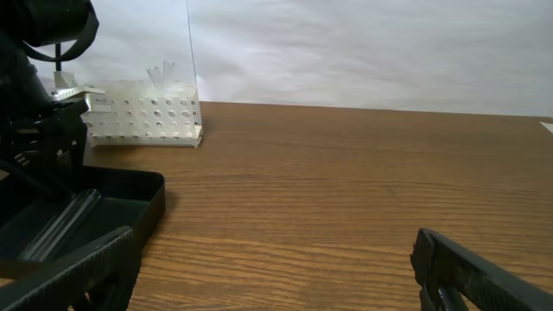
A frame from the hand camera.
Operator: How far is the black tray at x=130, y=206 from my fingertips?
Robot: Looks like 30.6 cm.
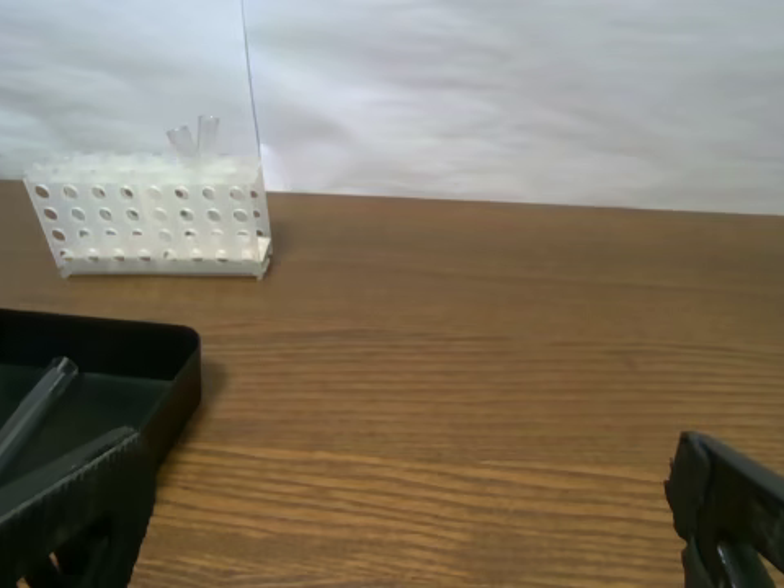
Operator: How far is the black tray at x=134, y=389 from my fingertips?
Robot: Looks like 30.8 cm.
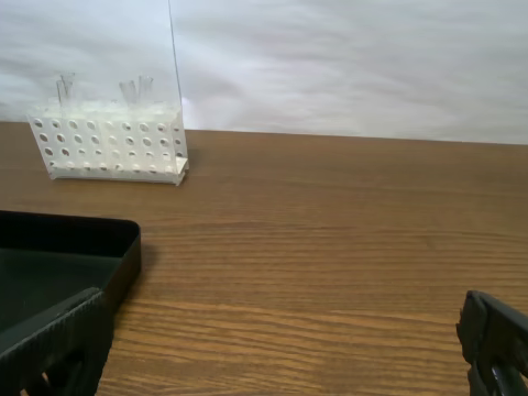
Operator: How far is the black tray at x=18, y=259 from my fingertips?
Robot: Looks like 36.2 cm.
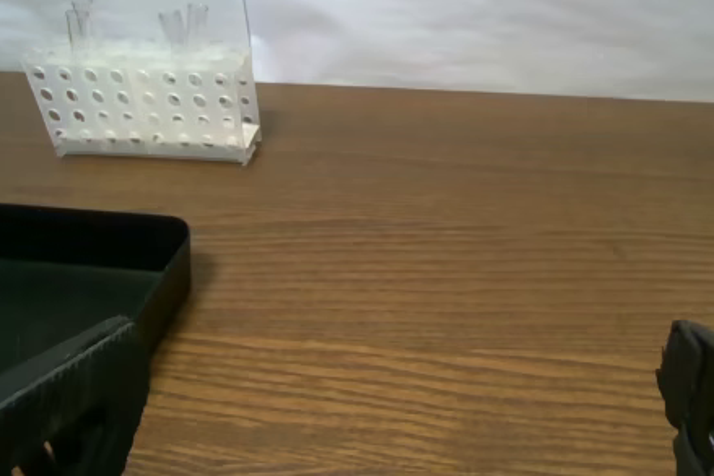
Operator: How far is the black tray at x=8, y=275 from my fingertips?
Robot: Looks like 36.0 cm.
